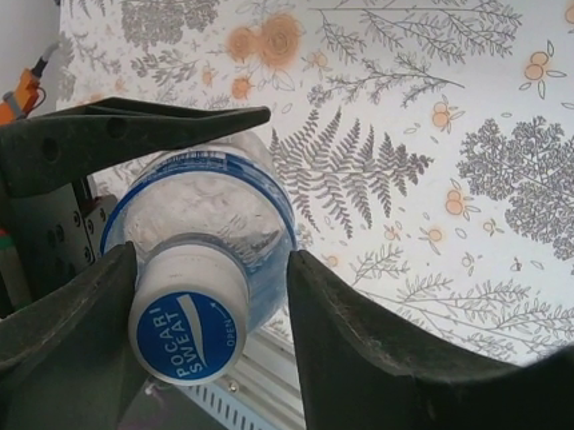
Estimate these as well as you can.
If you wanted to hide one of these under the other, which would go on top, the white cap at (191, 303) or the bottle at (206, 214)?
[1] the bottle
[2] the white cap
1
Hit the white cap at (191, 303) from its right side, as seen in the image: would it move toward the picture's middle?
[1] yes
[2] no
2
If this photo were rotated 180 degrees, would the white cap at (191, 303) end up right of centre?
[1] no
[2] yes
2
